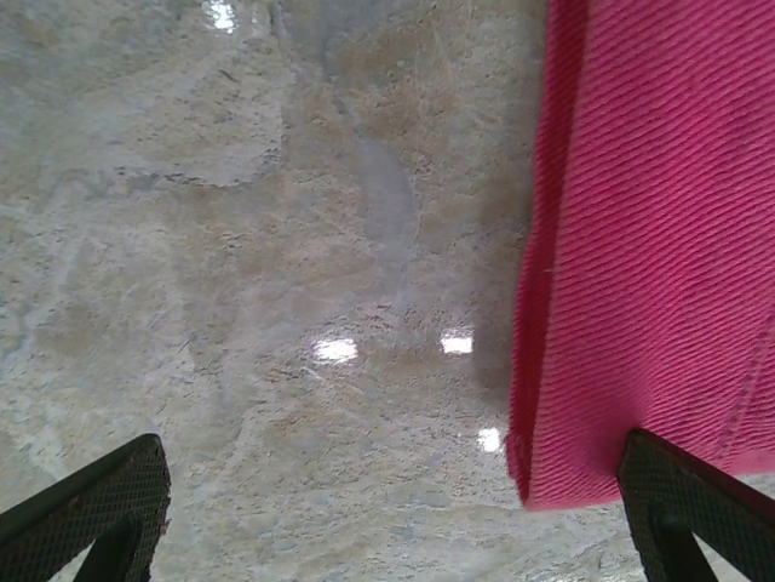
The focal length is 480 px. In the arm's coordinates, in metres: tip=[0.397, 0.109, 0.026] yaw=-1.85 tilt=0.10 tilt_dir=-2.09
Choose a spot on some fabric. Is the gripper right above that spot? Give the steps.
Fabric: at (644, 326)
Spot straight below the gripper: (384, 390)
Gap right in the image ≈ 0.049 m
Gap up in the image ≈ 0.026 m
Image right, in the arm's axes = (cos(yaw), sin(yaw)) = (cos(-1.85), sin(-1.85)) = (-0.276, -0.961)
Image up, in the arm's axes = (-sin(yaw), cos(yaw)) = (0.961, -0.276)
Move = gap right × image right + gap up × image up = 0.049 × (-0.276, -0.961) + 0.026 × (0.961, -0.276) = (0.011, -0.054) m
New position = tip + move = (0.397, 0.109) + (0.011, -0.054) = (0.408, 0.055) m
Distance to move = √(0.011² + (-0.054)²) = 0.055 m
Lined up (within 0.02 m)? 0.055 ≥ 0.02, so no
